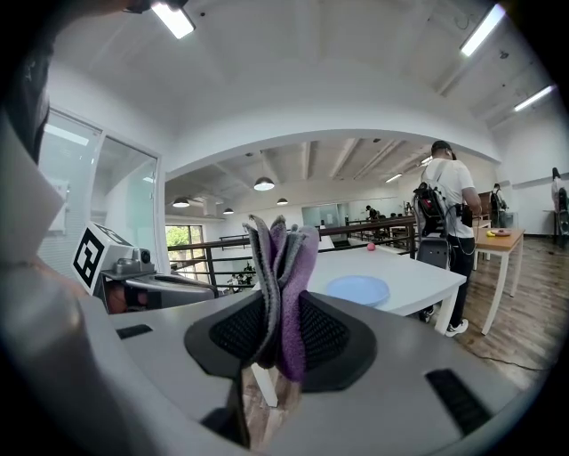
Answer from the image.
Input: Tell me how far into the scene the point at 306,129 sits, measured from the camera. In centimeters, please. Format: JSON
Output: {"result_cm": 149}
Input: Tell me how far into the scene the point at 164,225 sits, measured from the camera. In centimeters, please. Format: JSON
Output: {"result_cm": 168}
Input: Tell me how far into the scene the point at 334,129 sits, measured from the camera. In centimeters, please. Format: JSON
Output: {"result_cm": 144}
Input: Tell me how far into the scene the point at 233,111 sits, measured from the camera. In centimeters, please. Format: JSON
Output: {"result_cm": 162}
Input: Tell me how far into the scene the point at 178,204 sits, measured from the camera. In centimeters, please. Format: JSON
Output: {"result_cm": 371}
